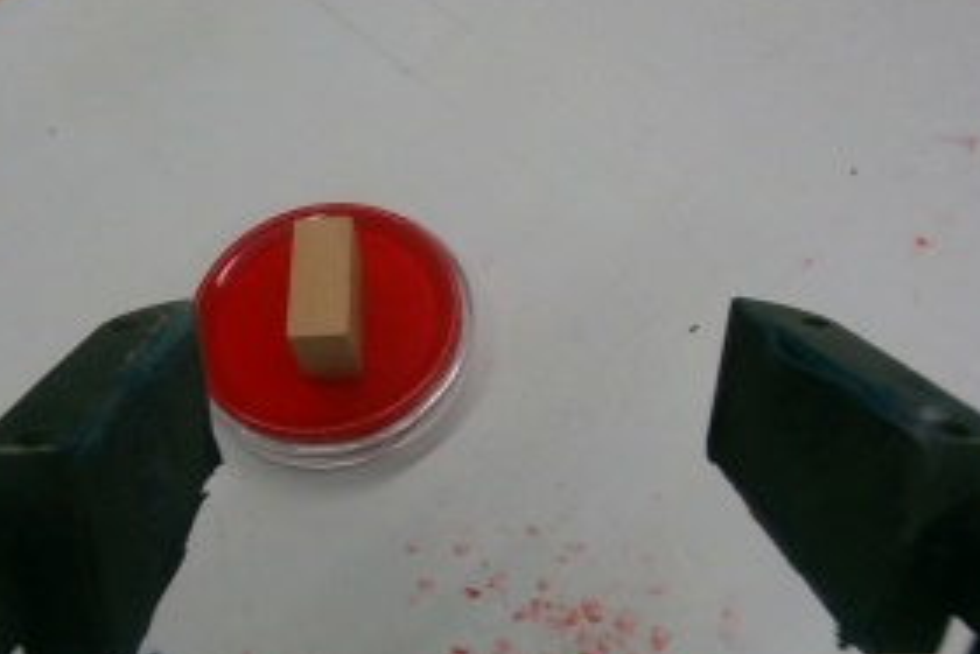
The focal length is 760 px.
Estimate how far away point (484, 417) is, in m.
0.207
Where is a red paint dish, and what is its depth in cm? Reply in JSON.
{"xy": [313, 424], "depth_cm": 19.4}
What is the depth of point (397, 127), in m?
0.256
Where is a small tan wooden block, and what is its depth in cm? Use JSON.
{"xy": [323, 320], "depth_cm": 18.0}
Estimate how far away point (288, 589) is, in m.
0.191
